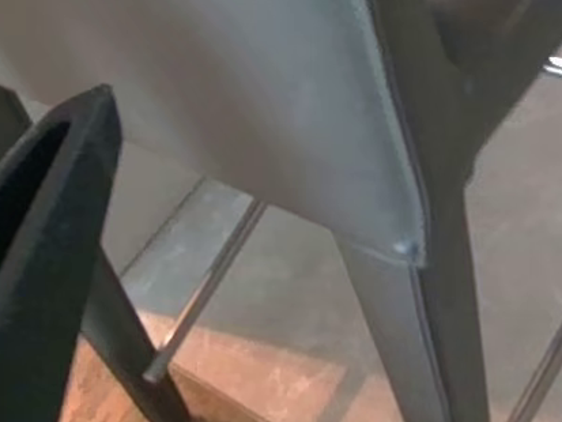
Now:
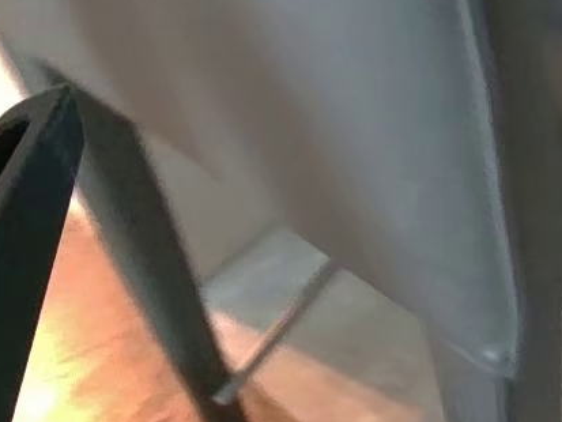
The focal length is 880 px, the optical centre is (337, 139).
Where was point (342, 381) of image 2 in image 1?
[269, 352]
